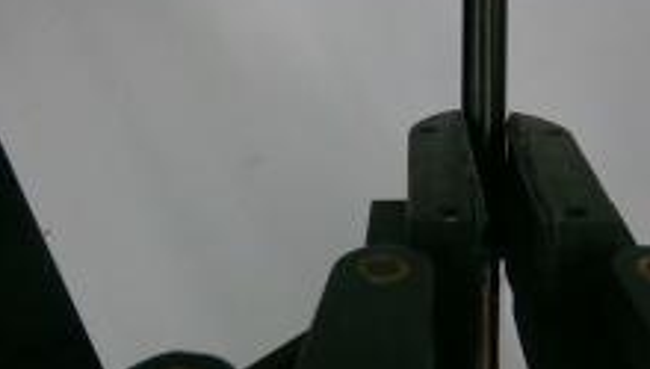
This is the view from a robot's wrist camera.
* **the surface at 178,338 observed depth:** 217 mm
* **the surface at 548,33 depth:** 196 mm
* **the surface at 116,264 camera range:** 224 mm
